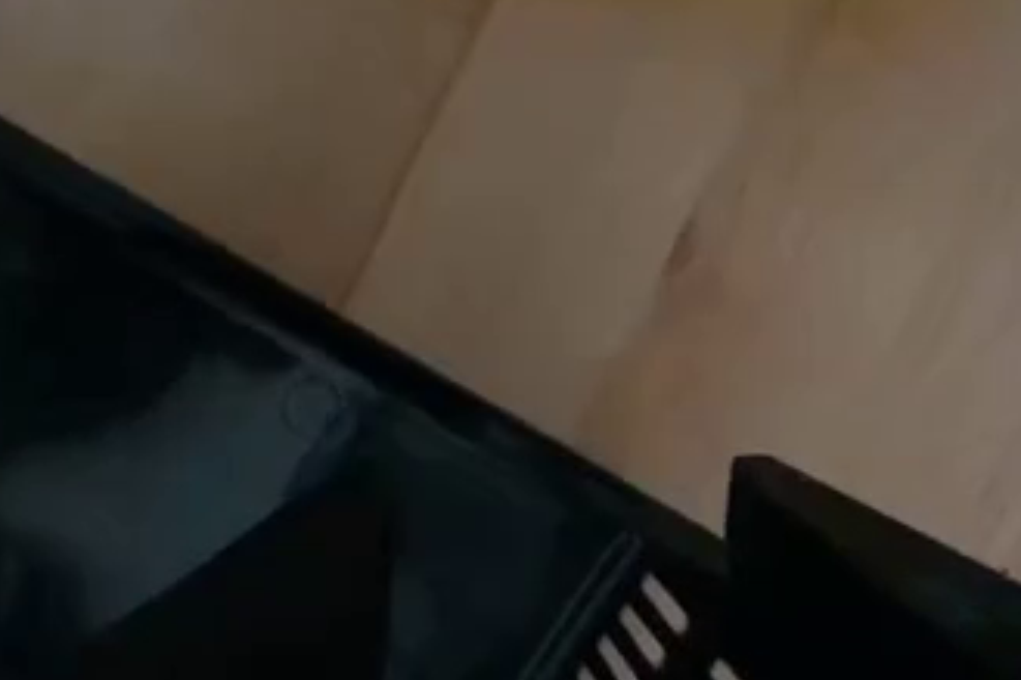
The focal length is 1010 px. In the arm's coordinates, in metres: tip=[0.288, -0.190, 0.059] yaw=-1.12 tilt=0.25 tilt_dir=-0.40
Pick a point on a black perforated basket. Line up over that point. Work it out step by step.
Black perforated basket: pixel (100, 445)
Going straight down, the gripper lands at: (465, 365)
Offset right in the picture: about -0.062 m
Offset up in the picture: about -0.011 m
Picture right, in the arm's axes = (cos(yaw), sin(yaw)) = (cos(-1.12), sin(-1.12)) = (0.436, -0.900)
Picture up, in the arm's axes = (-sin(yaw), cos(yaw)) = (0.900, 0.436)
Move = offset right * picture right + offset up * picture up = -0.062 * (0.436, -0.900) + (-0.011) * (0.900, 0.436) = (-0.037, 0.051) m
New position = tip + move = (0.288, -0.190) + (-0.037, 0.051) = (0.251, -0.139) m
Distance to move = sqrt((-0.037)^2 + 0.051^2) = 0.063 m
Lined up to begin with (within 0.02 m)? 0.063 >= 0.02, so no
